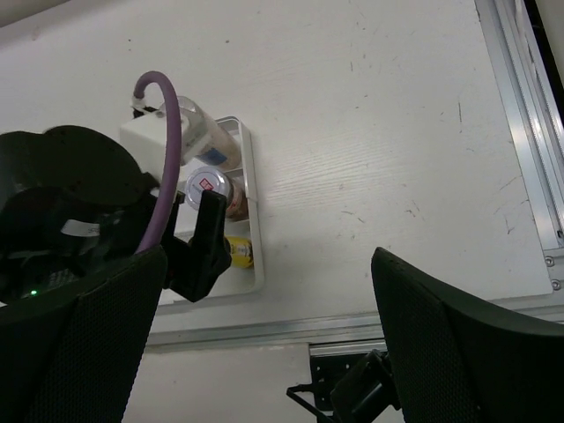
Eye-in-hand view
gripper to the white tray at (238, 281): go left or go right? left
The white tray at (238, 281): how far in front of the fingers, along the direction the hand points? 17.3 centimeters
